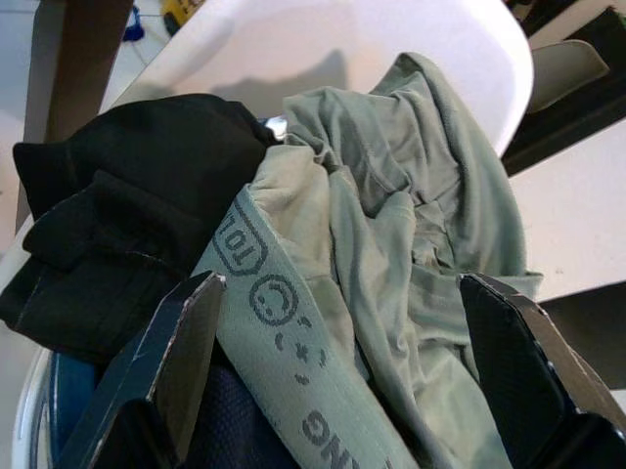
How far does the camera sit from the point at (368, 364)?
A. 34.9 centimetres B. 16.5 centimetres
B
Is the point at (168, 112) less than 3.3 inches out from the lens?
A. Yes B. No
B
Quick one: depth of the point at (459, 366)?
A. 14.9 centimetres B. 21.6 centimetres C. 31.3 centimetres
B
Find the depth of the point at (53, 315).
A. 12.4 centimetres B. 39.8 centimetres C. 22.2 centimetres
A
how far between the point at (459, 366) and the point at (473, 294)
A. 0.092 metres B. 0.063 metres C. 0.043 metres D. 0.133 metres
D
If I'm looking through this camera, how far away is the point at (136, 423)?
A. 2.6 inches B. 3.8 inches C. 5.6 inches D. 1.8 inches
A
